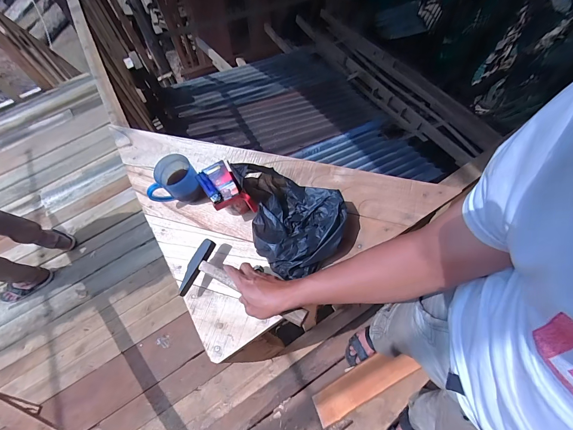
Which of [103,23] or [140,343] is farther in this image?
[103,23]

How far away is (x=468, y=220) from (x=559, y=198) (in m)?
0.093

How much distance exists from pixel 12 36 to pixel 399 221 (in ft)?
8.807

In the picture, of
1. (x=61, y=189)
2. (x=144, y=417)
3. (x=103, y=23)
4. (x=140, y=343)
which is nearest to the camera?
(x=144, y=417)

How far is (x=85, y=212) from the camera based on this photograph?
1.626 m

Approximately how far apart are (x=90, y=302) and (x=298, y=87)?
2323mm

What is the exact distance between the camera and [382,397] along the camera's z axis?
3.663 ft

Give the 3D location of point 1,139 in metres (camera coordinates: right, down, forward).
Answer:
(-1.932, -0.510, 1.957)

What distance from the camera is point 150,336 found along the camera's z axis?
1312 mm

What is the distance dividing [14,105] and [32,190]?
2.570 feet

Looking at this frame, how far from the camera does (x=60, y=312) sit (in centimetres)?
138.6

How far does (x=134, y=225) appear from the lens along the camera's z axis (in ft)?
4.959

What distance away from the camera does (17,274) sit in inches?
51.19

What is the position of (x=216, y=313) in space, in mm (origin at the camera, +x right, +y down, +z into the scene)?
(-141, 197, 578)

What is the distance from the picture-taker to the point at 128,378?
1.247m

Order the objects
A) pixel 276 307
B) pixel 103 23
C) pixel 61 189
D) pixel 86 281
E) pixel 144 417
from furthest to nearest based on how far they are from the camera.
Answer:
pixel 103 23 → pixel 61 189 → pixel 86 281 → pixel 144 417 → pixel 276 307

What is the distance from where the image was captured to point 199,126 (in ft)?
7.975

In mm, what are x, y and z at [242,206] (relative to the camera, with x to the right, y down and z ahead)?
(-95, -19, 627)

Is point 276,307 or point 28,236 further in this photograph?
point 28,236

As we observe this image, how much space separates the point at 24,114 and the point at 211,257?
2265 millimetres

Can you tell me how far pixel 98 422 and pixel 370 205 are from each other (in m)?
1.409

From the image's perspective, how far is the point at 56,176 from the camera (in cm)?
172.4

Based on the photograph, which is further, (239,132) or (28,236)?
(239,132)
